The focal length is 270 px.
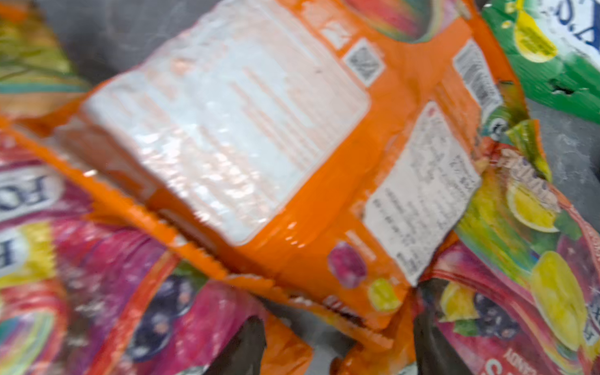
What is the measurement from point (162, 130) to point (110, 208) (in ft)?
0.090

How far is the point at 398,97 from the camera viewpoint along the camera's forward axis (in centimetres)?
9.5

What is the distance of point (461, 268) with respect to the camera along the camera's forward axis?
114 mm

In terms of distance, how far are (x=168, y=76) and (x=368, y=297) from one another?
0.091m

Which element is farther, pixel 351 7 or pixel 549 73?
pixel 549 73

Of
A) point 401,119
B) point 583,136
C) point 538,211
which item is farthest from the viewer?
point 583,136

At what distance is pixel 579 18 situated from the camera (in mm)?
117

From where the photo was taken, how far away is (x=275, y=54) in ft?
0.270

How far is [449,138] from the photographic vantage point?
0.358 feet

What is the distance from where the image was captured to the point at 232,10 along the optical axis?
0.082 meters

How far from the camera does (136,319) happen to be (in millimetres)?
88

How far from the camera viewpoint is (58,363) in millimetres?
81

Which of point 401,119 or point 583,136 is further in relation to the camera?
point 583,136

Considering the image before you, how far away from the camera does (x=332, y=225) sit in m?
0.088

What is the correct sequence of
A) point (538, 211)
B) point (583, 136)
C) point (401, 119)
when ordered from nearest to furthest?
point (401, 119) → point (538, 211) → point (583, 136)

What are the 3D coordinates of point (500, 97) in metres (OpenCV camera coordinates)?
(0.100, -0.042, 0.125)

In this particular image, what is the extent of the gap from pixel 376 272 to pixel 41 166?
0.102 meters

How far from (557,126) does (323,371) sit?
0.189 meters

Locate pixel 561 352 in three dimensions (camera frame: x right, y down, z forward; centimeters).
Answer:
(12.1, 7.1, 11.5)

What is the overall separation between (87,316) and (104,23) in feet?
0.290

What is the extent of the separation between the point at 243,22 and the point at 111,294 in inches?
3.24

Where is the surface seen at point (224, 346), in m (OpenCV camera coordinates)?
(-0.023, 0.047, 0.093)

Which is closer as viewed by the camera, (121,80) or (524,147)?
(121,80)
